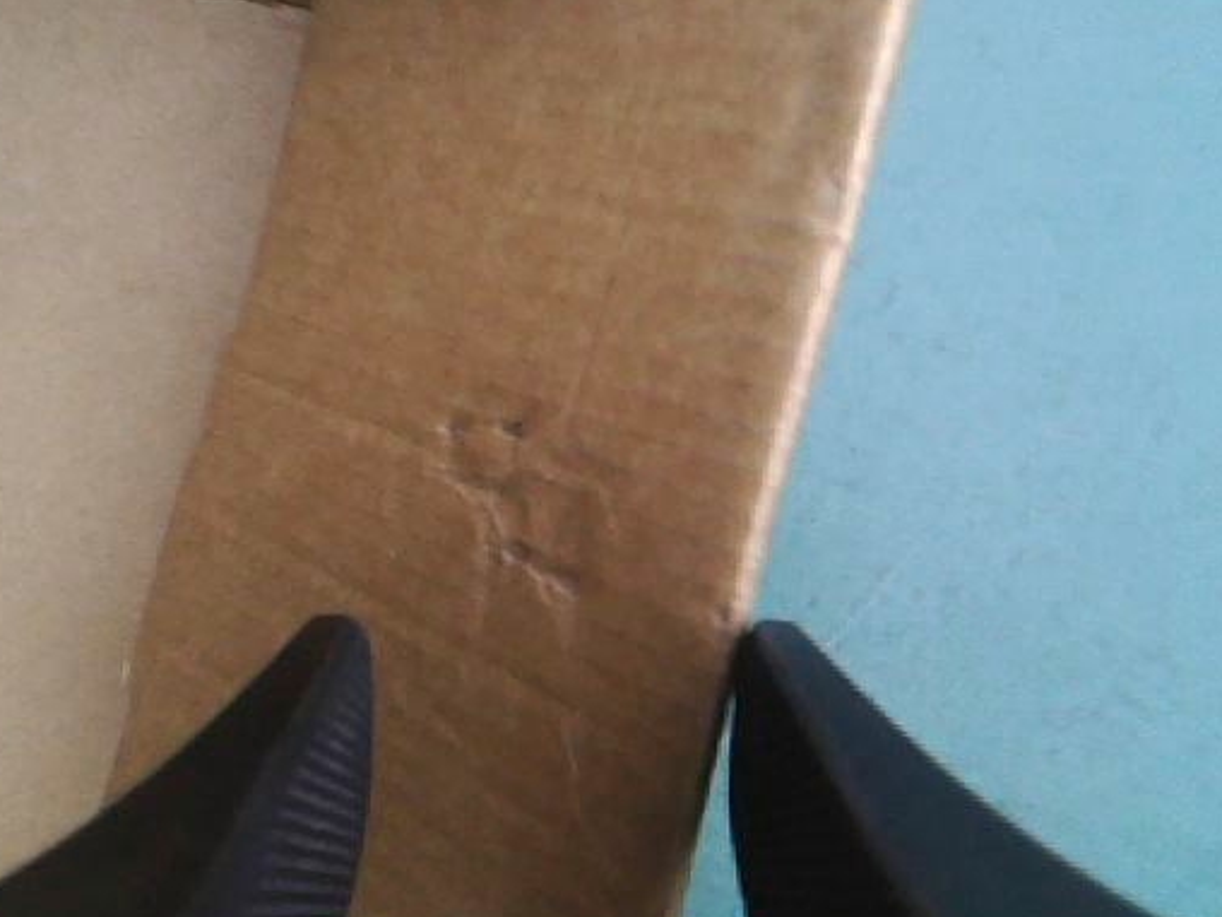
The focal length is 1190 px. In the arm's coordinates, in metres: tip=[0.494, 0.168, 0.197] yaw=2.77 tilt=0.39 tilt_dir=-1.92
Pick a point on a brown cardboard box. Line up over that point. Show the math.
Brown cardboard box: at (511, 386)
Where the gripper would land: (551, 678)
Offset right in the picture ~ -0.006 m
Offset up in the picture ~ 0.034 m
Picture right, in the arm's axes = (cos(yaw), sin(yaw)) = (cos(2.77), sin(2.77)) = (-0.932, 0.363)
Picture up, in the arm's axes = (-sin(yaw), cos(yaw)) = (-0.363, -0.932)
Move = offset right * picture right + offset up * picture up = -0.006 * (-0.932, 0.363) + 0.034 * (-0.363, -0.932) = (-0.007, -0.034) m
New position = tip + move = (0.494, 0.168) + (-0.007, -0.034) = (0.487, 0.134) m
Distance to move = sqrt((-0.007)**2 + (-0.034)**2) = 0.035 m
Lined up before moving (within 0.02 m)? 0.035 >= 0.02, so no
